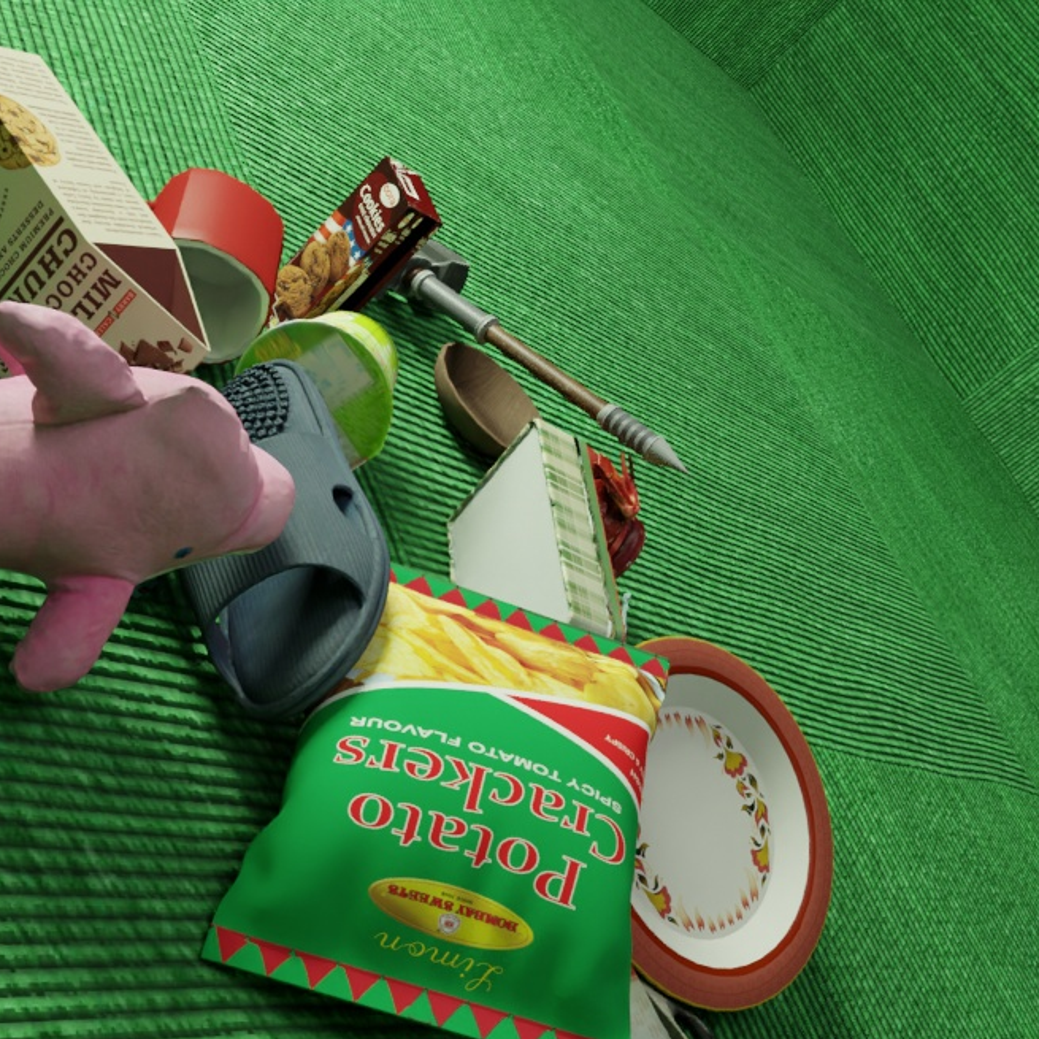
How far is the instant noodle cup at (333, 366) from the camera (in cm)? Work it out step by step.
Opposite edges: (251, 343), (382, 448)
Real size ≈ 10.7 cm
Apparent size = sqrt((382 - 251)^2 + (448 - 343)^2) = 168 px
Focal length ≈ 1460 px
Distance from the camera = focal length * real size / apparent size = 1460 * 10.7 / 168 = 93.0 cm
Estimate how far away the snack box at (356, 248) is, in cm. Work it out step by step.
Opposite edges: (419, 174), (283, 321)
Real size ≈ 13.5 cm
Apparent size = sqrt((419 - 283)^2 + (321 - 174)^2) = 200 px
Distance from the camera = focal length * real size / apparent size = 1460 * 13.5 / 200 = 98.5 cm
